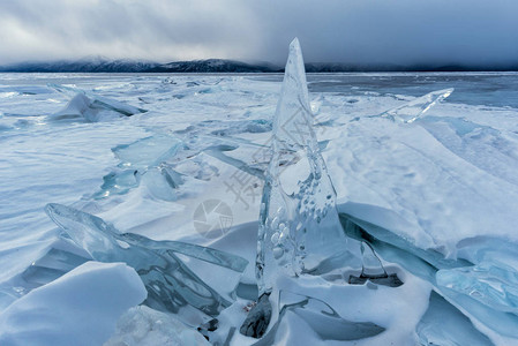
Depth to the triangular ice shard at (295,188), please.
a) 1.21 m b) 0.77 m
a
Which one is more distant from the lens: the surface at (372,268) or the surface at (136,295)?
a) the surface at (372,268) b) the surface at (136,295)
a
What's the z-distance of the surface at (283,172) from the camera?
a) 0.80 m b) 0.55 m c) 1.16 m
c
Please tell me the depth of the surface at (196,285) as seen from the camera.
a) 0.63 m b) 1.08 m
b
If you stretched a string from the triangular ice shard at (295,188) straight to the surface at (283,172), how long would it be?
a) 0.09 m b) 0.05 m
a
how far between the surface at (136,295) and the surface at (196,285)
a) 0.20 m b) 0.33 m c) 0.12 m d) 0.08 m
a
